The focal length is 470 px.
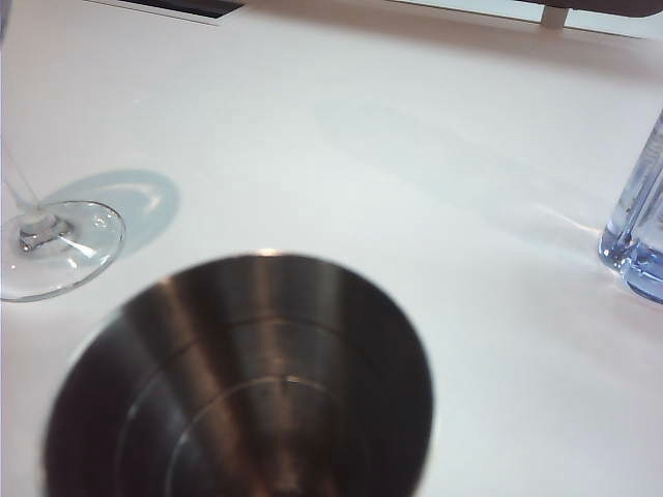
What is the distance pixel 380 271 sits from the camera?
234 mm

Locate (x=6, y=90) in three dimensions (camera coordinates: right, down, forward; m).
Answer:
(-0.269, -0.127, 0.382)

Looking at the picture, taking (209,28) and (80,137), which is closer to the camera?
(80,137)

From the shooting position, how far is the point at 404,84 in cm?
38.6

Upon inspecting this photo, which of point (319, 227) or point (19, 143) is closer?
point (319, 227)

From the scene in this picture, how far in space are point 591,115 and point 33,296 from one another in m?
0.371

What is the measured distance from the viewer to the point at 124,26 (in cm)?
48.7

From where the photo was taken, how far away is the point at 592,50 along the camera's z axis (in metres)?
0.434

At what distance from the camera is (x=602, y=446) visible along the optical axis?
171 millimetres

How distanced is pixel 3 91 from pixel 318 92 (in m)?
0.255

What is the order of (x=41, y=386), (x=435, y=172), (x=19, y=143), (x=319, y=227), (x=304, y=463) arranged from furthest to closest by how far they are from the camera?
1. (x=19, y=143)
2. (x=435, y=172)
3. (x=319, y=227)
4. (x=41, y=386)
5. (x=304, y=463)

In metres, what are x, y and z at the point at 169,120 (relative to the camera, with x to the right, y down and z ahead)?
(-0.123, -0.092, 0.345)

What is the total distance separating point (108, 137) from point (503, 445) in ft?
1.009

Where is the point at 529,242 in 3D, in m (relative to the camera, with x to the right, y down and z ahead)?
(0.101, -0.002, 0.249)

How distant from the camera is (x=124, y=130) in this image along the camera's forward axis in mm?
334

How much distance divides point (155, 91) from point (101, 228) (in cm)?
17.0

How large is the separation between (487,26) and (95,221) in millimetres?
416

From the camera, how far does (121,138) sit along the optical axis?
12.88 inches

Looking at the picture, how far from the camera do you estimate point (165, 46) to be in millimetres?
446

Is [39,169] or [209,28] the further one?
[209,28]

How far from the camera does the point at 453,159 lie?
0.306 metres

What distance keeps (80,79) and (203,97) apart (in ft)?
0.381

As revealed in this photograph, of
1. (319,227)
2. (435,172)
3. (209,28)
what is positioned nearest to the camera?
(319,227)
